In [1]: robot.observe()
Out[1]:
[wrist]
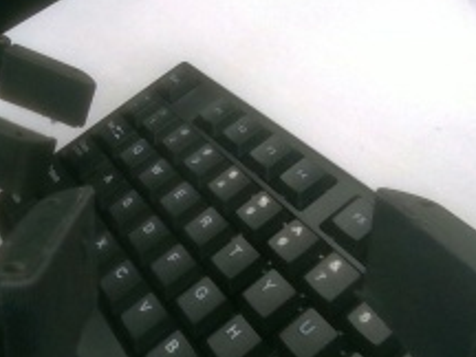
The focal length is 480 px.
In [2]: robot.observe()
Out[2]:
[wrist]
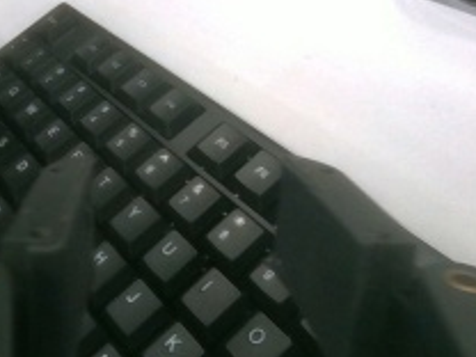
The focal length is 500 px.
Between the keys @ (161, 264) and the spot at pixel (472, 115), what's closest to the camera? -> For the keys @ (161, 264) versus the spot at pixel (472, 115), closer to the camera is the keys @ (161, 264).
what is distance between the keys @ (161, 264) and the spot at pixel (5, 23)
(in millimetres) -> Measured point to point, the keys @ (161, 264) and the spot at pixel (5, 23) are 204 millimeters apart.
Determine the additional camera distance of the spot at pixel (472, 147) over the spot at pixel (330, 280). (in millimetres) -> The depth of the spot at pixel (472, 147) exceeds that of the spot at pixel (330, 280) by 110 millimeters.
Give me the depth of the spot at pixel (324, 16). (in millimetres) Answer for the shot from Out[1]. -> The range from the camera to the spot at pixel (324, 16) is 289 millimeters.
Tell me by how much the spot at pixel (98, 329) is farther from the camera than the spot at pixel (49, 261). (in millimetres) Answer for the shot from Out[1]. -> The offset in depth of the spot at pixel (98, 329) relative to the spot at pixel (49, 261) is 99 millimeters.
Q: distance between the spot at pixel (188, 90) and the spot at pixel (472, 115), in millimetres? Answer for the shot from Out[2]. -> The real-world distance between the spot at pixel (188, 90) and the spot at pixel (472, 115) is approximately 105 millimeters.
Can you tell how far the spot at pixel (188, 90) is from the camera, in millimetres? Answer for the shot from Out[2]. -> The camera is separated from the spot at pixel (188, 90) by 198 millimeters.
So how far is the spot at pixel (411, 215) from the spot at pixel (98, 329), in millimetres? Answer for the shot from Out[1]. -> From the spot at pixel (411, 215) to the spot at pixel (98, 329) it is 128 millimeters.
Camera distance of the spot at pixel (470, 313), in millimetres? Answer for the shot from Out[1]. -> In camera coordinates, the spot at pixel (470, 313) has a depth of 66 millimeters.
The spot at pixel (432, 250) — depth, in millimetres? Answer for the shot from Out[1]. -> The z-distance from the camera to the spot at pixel (432, 250) is 73 millimeters.
